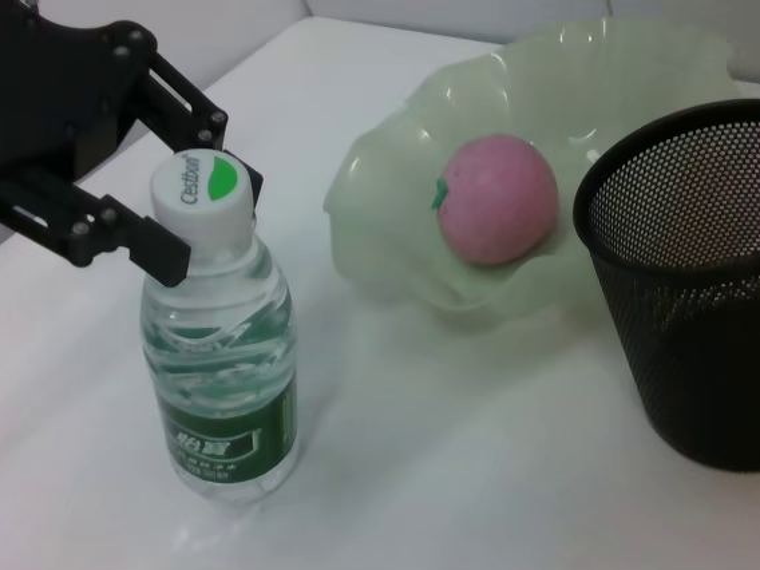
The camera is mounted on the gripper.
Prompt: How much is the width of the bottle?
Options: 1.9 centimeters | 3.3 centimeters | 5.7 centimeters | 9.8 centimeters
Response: 5.7 centimeters

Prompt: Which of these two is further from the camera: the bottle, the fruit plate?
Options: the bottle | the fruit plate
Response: the fruit plate

